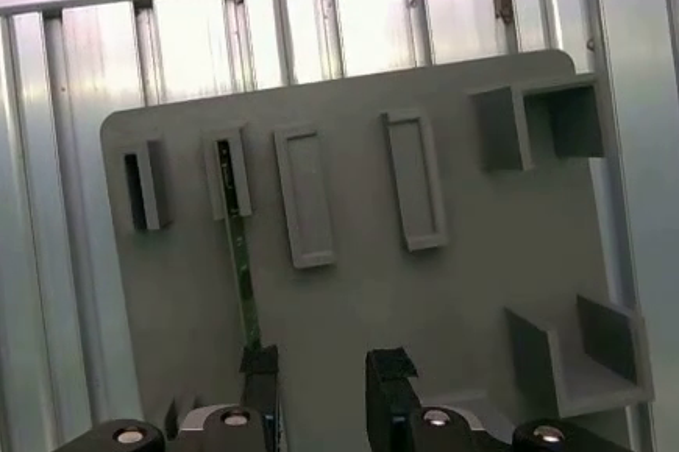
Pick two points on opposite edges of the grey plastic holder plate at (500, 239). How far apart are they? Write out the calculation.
Actual size ≈ 20.6 cm
Edge pixels: (129, 323), (602, 255)
Size in the image = √((602 − 129)² + (323 − 255)²) = 478 px
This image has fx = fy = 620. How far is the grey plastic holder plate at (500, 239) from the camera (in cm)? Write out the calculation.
Depth = focal length × actual size / size in the image = 620 × 20.6 / 478 = 26.7 cm
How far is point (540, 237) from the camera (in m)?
0.27
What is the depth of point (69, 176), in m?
0.27
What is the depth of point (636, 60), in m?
0.28
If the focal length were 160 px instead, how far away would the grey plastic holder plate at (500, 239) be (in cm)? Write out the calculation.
Depth = focal length × actual size / size in the image = 160 × 20.6 / 478 = 6.9 cm
